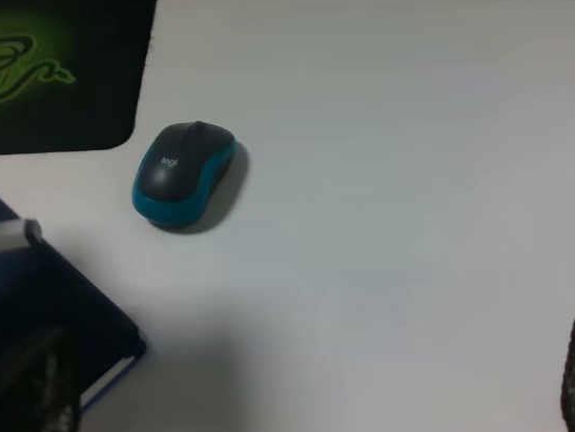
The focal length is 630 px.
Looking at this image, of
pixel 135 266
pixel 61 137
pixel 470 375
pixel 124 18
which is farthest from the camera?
pixel 124 18

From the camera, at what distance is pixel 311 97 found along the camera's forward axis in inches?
20.07

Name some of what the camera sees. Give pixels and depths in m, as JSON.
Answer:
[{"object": "mouse", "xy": [184, 173], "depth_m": 0.431}]

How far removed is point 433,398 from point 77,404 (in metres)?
0.28

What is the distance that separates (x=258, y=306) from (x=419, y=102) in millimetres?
214

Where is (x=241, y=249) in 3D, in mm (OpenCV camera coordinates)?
(-32, 23, 433)

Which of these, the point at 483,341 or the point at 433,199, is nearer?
the point at 483,341

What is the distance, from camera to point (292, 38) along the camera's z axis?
55.1 cm

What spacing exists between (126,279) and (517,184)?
278 millimetres

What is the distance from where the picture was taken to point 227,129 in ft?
1.63

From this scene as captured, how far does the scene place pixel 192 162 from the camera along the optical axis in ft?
1.43

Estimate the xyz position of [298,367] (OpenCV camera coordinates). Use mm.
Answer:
(6, 91, 381)

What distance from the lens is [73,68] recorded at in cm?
53.6

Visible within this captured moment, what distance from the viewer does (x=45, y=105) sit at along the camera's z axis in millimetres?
515

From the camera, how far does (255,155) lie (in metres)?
0.48

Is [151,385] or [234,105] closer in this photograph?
[151,385]

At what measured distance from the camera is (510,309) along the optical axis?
1.285ft

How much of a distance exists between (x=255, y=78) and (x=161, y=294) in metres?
0.21
